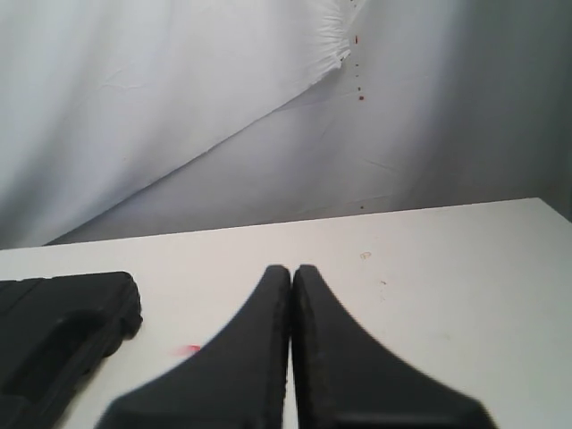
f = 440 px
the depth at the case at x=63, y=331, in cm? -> 44.5
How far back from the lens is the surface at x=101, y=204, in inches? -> 40.9
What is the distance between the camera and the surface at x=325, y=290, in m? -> 0.098
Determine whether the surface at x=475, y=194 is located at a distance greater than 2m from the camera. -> no
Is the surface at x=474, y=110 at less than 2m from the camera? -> yes
